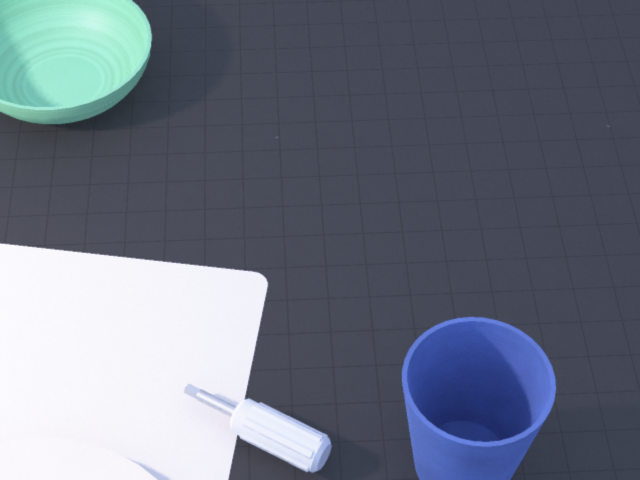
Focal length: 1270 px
[INFO] the screwdriver seen at <271, 430> depth (from camera): 81.7 centimetres
[INFO] the bowl seen at <69, 57> farther than the cup seen at <475, 398> by: 23.9 centimetres
[INFO] the spot at pixel <86, 84> distance to camera: 104.8 centimetres
[INFO] range the bowl seen at <69, 57> to the cup seen at <475, 398>: 46.8 centimetres
[INFO] 3D dist the spot at pixel <86, 84> to the screwdriver seen at <271, 430>: 37.7 centimetres
